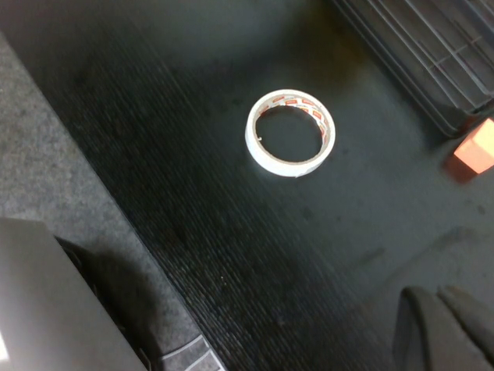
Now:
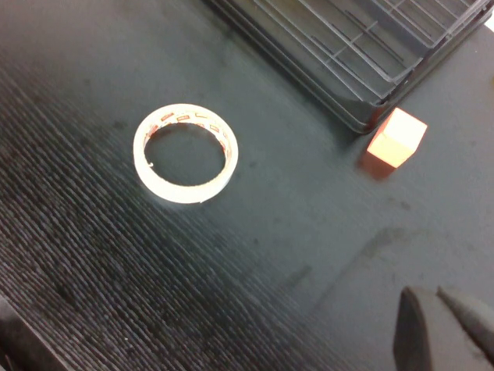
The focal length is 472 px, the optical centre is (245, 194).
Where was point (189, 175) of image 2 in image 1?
[289, 152]
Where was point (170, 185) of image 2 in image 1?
[273, 158]
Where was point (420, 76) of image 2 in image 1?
out of view
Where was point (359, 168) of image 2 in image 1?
[443, 168]
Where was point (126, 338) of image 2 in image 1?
[221, 277]
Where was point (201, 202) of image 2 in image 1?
[296, 177]
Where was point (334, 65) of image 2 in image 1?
[436, 71]
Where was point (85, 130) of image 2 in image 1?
[209, 102]
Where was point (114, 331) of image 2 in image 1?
[213, 270]
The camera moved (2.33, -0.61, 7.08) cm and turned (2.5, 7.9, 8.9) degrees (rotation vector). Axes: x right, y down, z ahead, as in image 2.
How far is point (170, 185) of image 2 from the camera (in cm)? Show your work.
Same point in image 1: (273, 158)
Lens distortion: small
With the camera's turn undone = (273, 158) rotated by (-2.5, -7.9, -8.9) degrees = (204, 180)
Shift in x = 204 - 170 = 34 px
Pixels from centre = 204 - 245 = -41 px
Depth = (focal length · move right - pixels from centre · move ahead) / shift = (472 · 2.33 - (-41) · 7.08) / 34 = (1099.76 - (-290.28)) / 34 = 1390.04 / 34 = 40.9 cm
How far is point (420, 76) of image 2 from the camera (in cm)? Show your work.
Same point in image 1: out of view, so can't triangulate
Depth by eye ≈ 51.5 cm
